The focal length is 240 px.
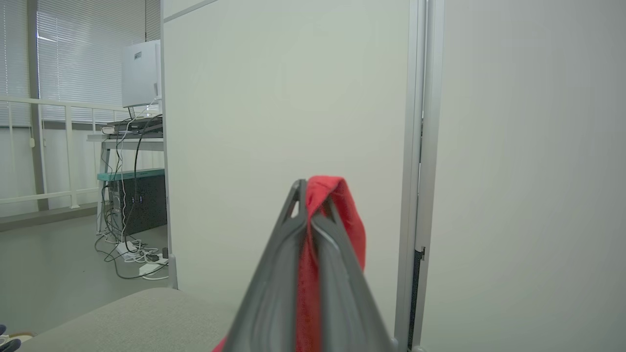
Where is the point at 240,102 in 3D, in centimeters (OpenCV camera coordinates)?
(-23.0, -23.7, 79.4)

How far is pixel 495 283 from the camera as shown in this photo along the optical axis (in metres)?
0.485

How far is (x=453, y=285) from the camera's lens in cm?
52.6

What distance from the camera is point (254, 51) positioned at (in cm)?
74.6

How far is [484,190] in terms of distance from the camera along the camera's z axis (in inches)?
19.00

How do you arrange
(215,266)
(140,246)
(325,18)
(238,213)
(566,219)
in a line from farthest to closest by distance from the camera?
(140,246) → (215,266) → (238,213) → (325,18) → (566,219)

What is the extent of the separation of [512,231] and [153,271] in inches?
64.55

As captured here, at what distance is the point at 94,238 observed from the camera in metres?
1.831

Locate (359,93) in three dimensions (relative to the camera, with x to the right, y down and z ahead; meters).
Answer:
(0.126, -0.201, 0.595)

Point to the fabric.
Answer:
[353,231]

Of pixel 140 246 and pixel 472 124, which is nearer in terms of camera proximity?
pixel 472 124

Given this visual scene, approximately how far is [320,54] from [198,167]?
62.3 centimetres

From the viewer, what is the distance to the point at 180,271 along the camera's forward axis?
3.480 ft

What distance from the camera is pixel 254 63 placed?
29.55 inches

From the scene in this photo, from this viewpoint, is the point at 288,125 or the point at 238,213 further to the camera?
the point at 238,213

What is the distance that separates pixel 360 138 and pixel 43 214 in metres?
3.073

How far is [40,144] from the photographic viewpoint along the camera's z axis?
2.164 metres

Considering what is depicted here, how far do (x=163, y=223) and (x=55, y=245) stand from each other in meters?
0.742
